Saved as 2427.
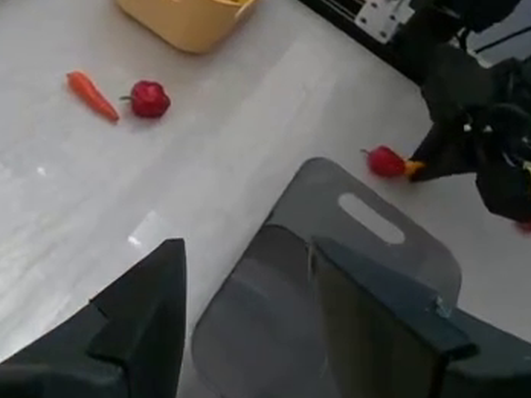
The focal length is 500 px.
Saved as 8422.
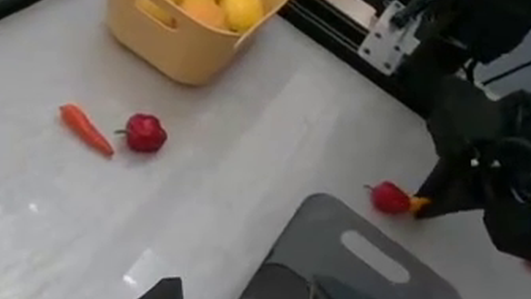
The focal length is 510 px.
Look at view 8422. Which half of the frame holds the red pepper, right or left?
left
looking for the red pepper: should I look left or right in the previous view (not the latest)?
left
